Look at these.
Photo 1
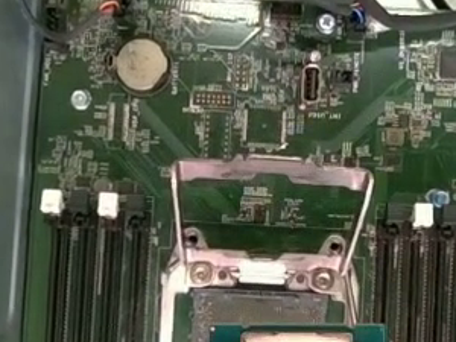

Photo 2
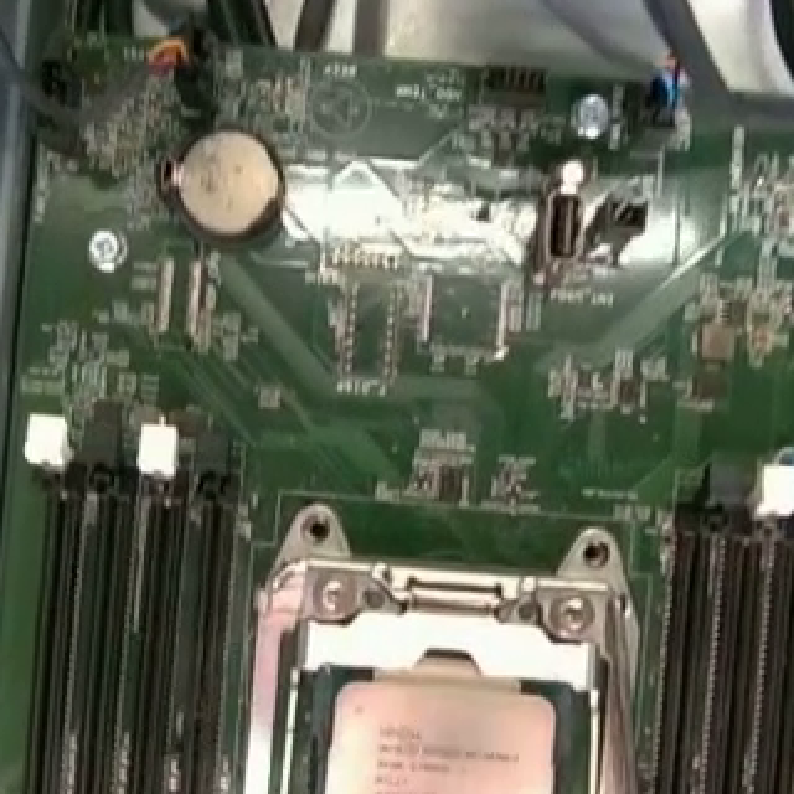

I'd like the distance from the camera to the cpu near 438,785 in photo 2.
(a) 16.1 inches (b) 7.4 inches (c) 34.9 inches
(b) 7.4 inches
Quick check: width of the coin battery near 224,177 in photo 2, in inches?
0.9 inches.
